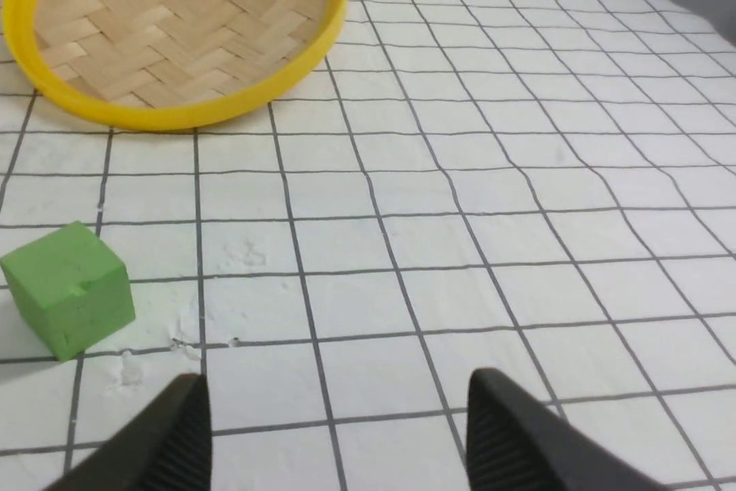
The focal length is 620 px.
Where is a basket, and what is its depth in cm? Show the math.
Pixel: (150, 65)
Endpoints: (20, 65), (315, 65)
Size in the image = 315 − 20 = 295 px
True size ≈ 17.5 cm
Distance = focal length × true size / size in the image = 620 × 17.5 / 295 = 36.8 cm
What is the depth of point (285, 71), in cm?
36.0
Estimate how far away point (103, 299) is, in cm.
24.0
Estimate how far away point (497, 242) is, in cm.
32.5
